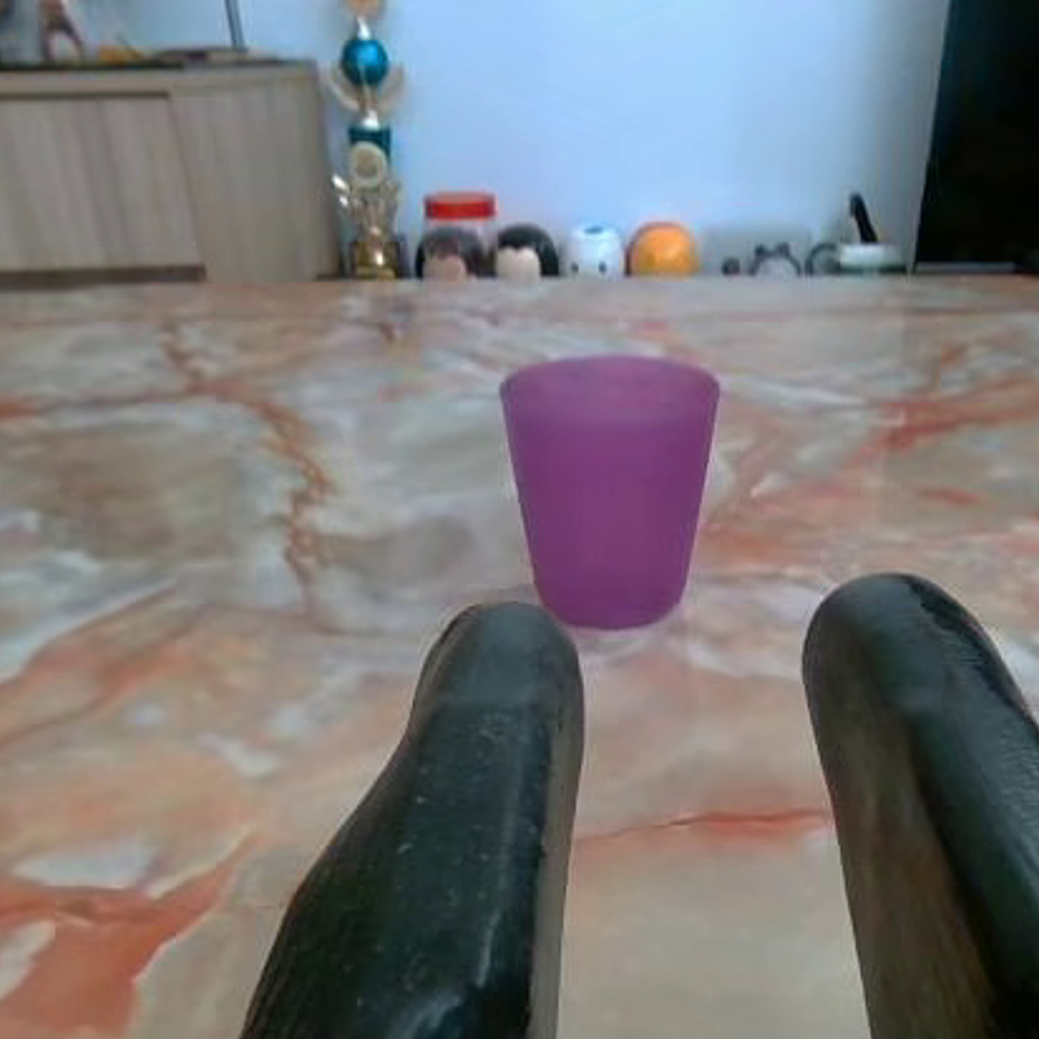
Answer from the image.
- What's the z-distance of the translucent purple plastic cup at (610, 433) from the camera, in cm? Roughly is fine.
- 32 centimetres
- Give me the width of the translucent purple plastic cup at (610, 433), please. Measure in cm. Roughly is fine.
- 6 centimetres
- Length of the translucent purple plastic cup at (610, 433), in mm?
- 96 millimetres
